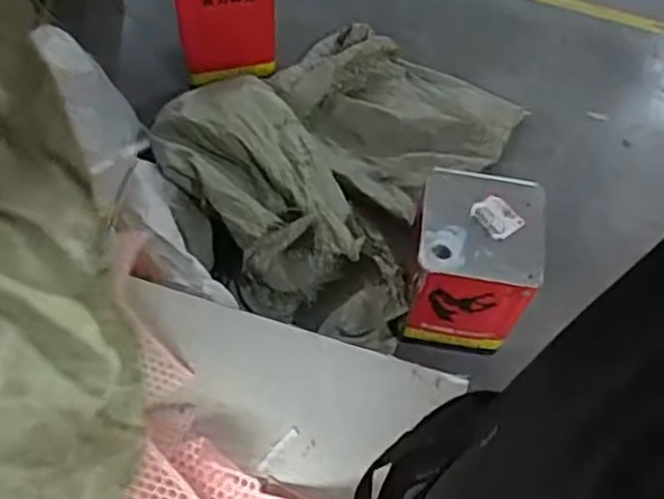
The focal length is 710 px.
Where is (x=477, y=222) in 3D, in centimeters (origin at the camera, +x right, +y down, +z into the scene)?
(27.2, -5.1, 132.1)

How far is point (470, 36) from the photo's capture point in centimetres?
189.4

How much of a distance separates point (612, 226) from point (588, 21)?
691mm

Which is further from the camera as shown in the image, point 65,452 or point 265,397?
point 265,397

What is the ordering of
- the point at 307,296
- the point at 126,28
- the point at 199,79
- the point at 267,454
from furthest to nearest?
the point at 126,28
the point at 199,79
the point at 307,296
the point at 267,454

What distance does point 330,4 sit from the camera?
193.0cm

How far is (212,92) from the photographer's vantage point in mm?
1531

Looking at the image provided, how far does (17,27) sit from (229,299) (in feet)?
2.558

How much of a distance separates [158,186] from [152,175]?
1.27 inches

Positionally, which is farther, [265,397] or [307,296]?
[307,296]

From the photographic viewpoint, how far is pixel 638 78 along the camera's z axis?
195.4cm

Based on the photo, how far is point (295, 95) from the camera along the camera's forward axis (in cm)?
174.6

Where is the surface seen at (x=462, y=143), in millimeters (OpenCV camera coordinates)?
(321, -261, 1747)

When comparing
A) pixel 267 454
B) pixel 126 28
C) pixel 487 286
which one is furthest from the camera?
pixel 126 28

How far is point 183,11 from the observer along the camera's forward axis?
5.279ft

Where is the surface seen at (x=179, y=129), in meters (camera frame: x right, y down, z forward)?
(-0.316, -0.247, 1.473)

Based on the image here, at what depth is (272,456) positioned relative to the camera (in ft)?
2.267

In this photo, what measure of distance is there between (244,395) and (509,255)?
715 millimetres

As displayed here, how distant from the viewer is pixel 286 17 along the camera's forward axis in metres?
2.016

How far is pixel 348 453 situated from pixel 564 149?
1.302 m

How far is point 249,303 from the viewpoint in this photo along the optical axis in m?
1.453

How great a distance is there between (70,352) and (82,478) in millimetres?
85
